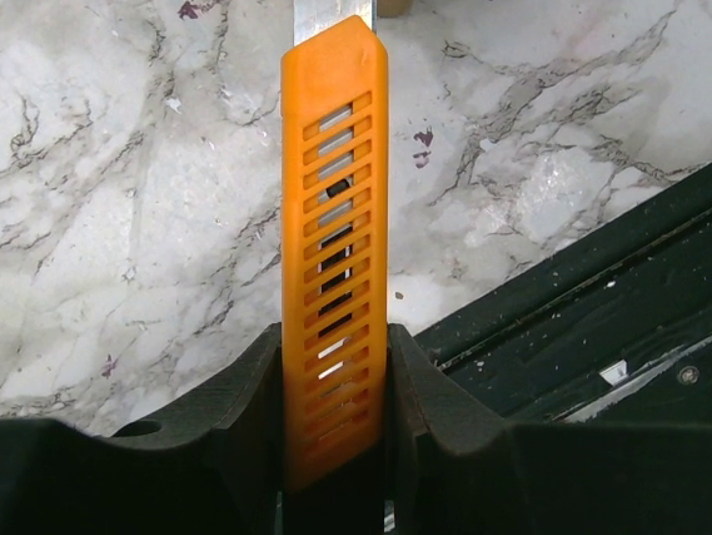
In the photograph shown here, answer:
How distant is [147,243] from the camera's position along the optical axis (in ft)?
0.89

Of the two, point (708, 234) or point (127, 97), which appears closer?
point (127, 97)

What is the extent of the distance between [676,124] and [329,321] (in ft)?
0.83

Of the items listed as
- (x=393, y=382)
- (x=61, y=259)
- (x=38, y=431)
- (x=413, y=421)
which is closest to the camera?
(x=38, y=431)

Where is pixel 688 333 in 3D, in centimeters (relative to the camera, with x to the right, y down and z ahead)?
(19.8, 4.0, 28.7)

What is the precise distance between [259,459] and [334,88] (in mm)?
75

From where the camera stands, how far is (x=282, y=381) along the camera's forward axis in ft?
0.36

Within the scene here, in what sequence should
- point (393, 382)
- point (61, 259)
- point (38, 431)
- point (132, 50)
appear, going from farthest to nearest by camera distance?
point (61, 259) > point (132, 50) > point (393, 382) > point (38, 431)

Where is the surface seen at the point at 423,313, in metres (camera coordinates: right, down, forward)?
(0.039, 0.027, 0.281)

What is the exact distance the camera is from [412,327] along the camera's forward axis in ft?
0.93

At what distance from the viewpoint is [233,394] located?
89 mm

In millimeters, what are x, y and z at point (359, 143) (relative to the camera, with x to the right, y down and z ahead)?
(1, -27, 106)

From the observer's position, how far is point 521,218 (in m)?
0.27

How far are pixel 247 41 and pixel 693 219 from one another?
266 mm

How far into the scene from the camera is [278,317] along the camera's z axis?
11.03 inches

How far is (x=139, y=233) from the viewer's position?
0.27m

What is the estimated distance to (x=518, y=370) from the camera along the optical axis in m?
0.29

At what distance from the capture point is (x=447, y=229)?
0.27 m

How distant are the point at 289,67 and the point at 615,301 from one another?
0.25m

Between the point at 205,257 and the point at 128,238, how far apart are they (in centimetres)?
4.3

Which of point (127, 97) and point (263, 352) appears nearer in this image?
point (263, 352)

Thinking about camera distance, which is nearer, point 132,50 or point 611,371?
point 132,50

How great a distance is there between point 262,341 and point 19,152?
22.1 centimetres
